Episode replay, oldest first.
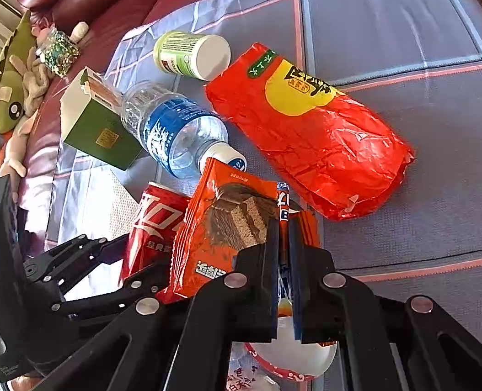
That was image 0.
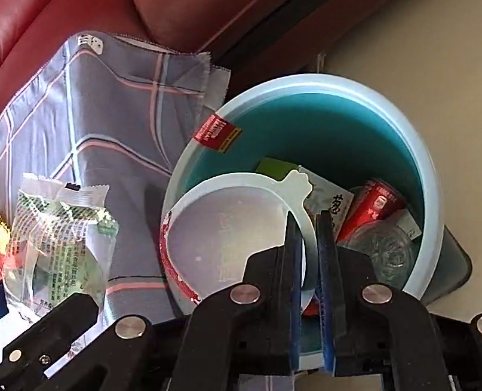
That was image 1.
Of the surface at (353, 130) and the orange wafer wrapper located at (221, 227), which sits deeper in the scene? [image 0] the surface at (353, 130)
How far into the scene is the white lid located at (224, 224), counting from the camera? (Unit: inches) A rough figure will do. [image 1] 6 inches
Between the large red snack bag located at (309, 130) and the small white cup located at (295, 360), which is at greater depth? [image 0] the large red snack bag
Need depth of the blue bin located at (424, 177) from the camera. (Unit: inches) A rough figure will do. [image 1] 9 inches
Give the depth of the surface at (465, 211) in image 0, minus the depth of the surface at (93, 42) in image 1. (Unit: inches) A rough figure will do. -12 inches
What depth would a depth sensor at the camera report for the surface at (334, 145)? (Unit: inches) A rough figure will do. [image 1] 14 inches
